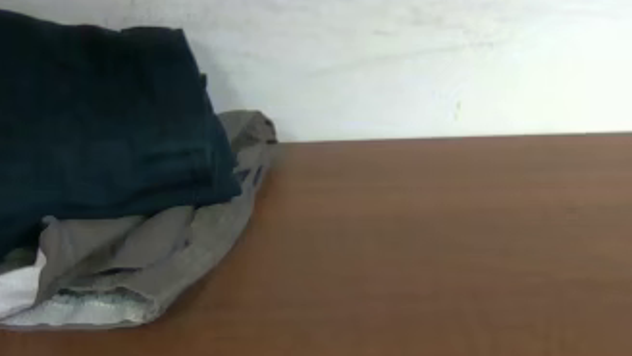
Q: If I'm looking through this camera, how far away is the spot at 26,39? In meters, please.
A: 0.568m
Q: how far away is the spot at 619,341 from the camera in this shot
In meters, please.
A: 0.343m
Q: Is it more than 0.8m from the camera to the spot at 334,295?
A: no
